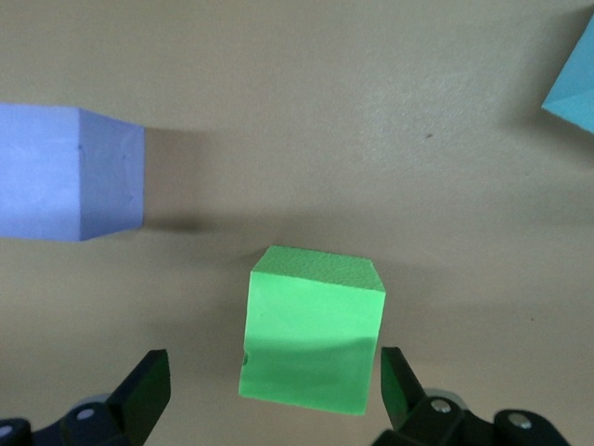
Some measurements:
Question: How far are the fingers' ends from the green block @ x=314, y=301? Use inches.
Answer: The green block @ x=314, y=301 is located 1.6 inches from the end effector's fingertips.

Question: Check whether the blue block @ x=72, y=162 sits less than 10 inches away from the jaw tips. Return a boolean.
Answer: True

